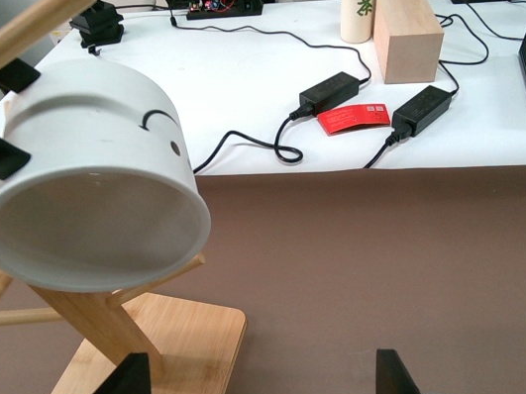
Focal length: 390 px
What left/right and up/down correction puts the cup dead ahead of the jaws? left: 3.5 inches, up: 2.9 inches
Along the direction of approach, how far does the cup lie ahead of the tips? 1.3 inches
